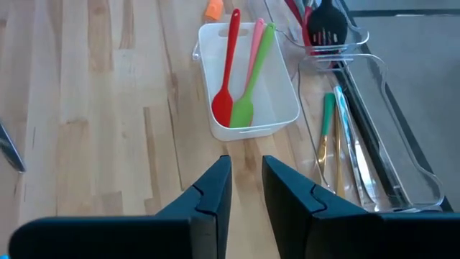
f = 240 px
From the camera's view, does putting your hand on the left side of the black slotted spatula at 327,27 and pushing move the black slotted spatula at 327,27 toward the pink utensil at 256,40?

no

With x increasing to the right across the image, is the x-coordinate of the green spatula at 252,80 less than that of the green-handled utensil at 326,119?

yes

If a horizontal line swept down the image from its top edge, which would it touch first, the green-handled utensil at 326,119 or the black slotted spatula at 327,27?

the black slotted spatula

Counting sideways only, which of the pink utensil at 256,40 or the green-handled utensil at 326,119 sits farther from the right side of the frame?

the pink utensil

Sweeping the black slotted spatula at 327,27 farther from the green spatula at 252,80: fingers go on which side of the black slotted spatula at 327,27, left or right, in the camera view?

left

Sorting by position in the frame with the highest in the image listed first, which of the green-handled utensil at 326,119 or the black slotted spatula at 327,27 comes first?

the black slotted spatula

